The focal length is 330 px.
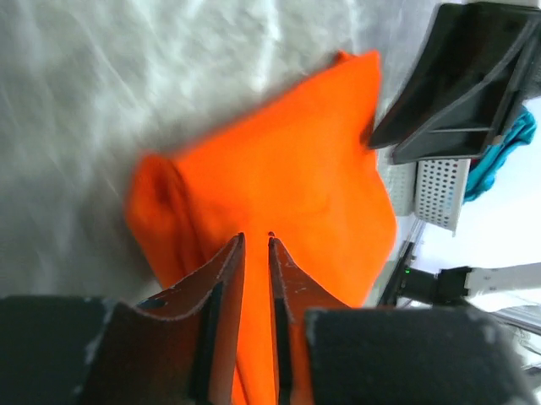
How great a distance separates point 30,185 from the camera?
9.6 centimetres

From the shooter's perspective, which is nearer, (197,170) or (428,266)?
(197,170)

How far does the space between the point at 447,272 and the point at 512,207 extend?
0.968 feet

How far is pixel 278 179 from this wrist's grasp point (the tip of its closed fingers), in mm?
52

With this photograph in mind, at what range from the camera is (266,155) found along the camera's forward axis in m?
0.177

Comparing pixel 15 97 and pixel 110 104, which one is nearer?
pixel 15 97

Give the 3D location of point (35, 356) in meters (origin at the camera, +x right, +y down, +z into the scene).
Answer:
(-0.022, 0.014, 0.030)

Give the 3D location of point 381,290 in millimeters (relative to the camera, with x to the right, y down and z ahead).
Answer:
(200, 154, 587)

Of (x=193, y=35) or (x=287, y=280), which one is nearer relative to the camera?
(x=287, y=280)

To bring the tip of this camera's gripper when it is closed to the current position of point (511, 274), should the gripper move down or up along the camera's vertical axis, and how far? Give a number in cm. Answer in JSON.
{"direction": "down", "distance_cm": 9.4}

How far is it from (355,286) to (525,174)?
67.9cm

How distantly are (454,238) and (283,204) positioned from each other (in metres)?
0.841

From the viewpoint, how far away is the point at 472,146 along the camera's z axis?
259 millimetres

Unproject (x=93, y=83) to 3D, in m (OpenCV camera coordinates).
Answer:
(-0.056, -0.039, 0.105)

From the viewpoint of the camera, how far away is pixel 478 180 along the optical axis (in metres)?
0.626

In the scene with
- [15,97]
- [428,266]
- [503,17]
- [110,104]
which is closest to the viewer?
[15,97]

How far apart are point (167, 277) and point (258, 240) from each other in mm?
57

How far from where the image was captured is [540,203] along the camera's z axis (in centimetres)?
72.9

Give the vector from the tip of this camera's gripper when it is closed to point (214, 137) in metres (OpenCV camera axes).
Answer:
(-0.019, -0.048, 0.003)

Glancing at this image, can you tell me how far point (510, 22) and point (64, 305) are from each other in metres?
0.282

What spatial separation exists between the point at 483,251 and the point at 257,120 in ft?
2.940

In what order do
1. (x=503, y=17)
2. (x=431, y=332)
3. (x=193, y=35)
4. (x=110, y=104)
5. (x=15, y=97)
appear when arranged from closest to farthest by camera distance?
1. (x=431, y=332)
2. (x=15, y=97)
3. (x=110, y=104)
4. (x=193, y=35)
5. (x=503, y=17)

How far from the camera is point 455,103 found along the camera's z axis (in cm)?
23.2

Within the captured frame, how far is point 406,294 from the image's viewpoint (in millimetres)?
643

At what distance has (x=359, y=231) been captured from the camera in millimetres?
272

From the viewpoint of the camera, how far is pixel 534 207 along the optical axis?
73.9 cm

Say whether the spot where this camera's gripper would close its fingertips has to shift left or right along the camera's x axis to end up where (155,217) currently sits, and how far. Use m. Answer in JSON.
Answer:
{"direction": "left", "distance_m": 0.039}
